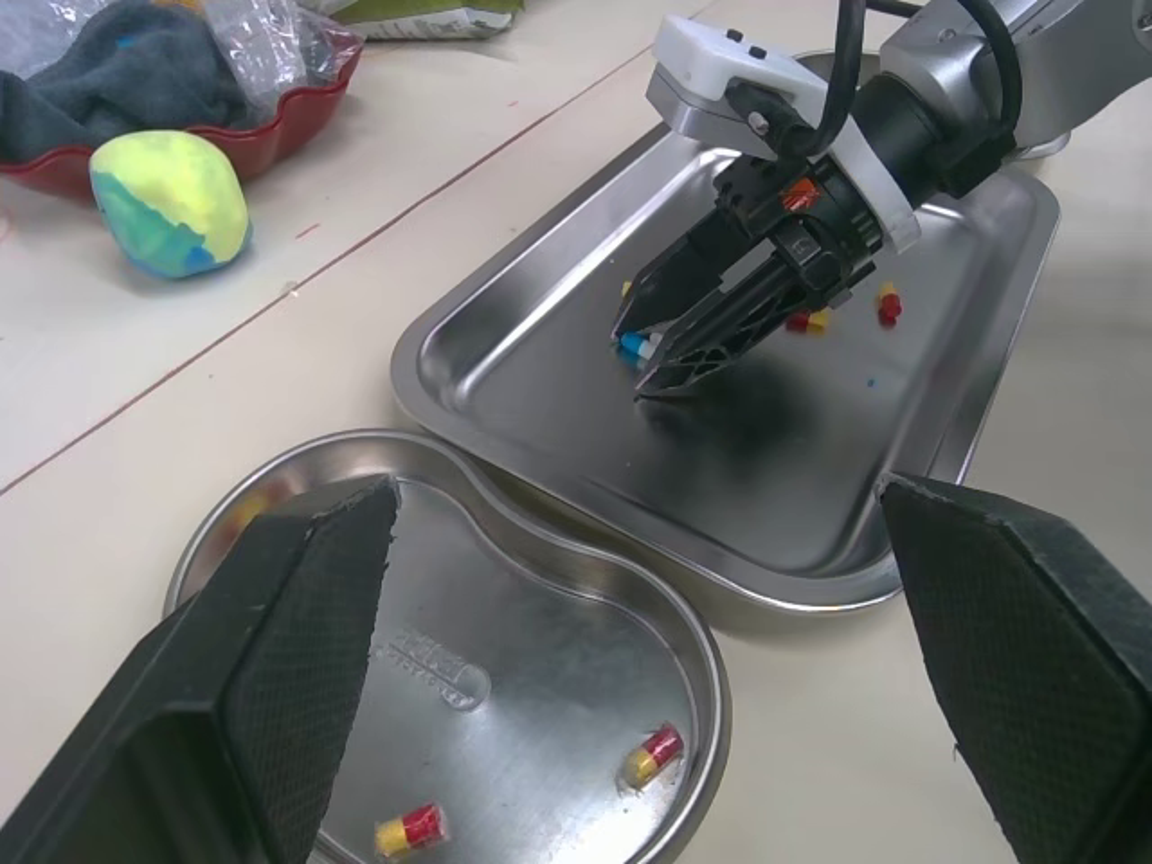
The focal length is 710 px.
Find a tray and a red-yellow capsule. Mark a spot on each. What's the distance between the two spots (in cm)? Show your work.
Tray: at (533, 656), depth ≈ 21.5 cm
Red-yellow capsule: at (661, 747), depth ≈ 18.9 cm
Gap in the image plane ≈ 4.0 cm
Depth gap = 21.5 − 18.9 = 2.6 cm
Total distance = √(gap in the image plane² + depth gap²) = √(4.0² + 2.6²) = 4.8 cm
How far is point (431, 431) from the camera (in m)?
0.254
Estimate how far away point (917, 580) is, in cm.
8.9
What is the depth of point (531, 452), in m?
0.271
